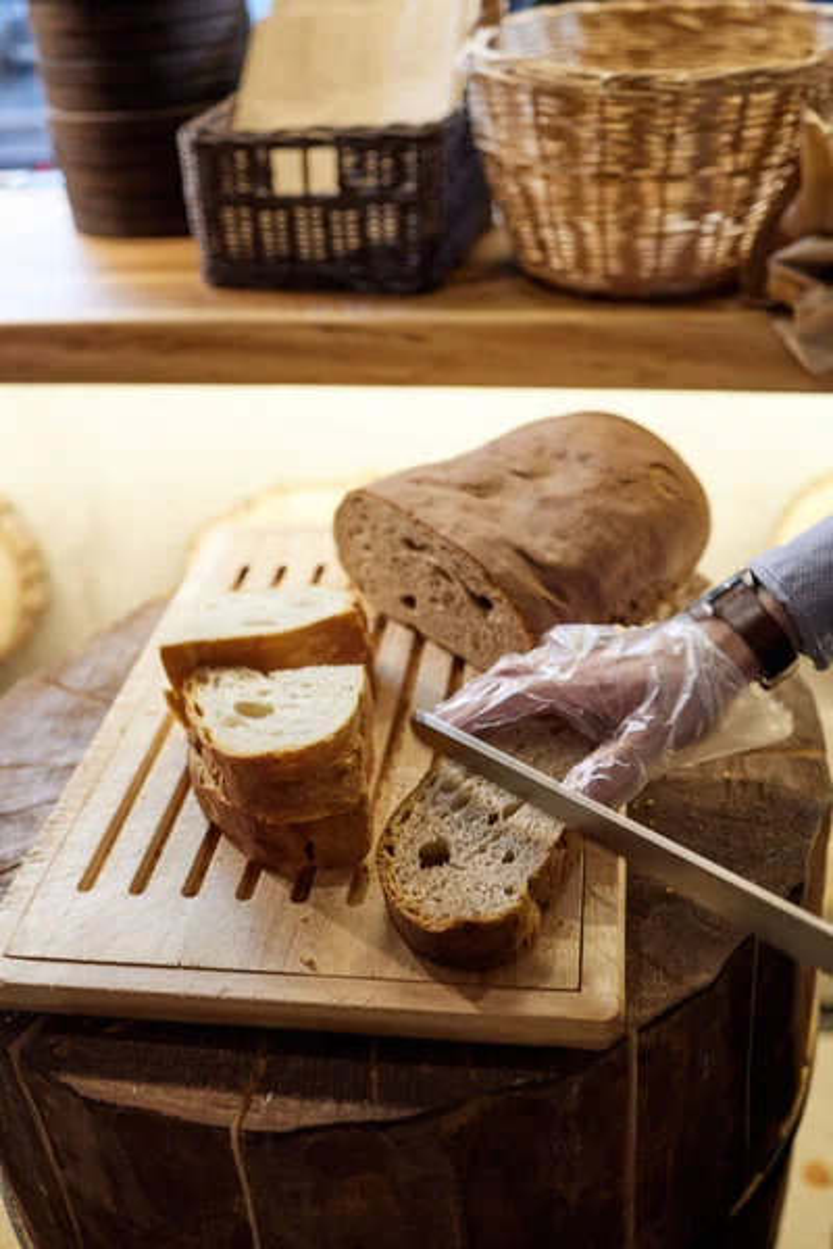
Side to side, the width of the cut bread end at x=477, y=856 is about 94 millimeters.
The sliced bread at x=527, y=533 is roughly 124 millimeters across.
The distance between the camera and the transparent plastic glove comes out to 1099 millimeters.
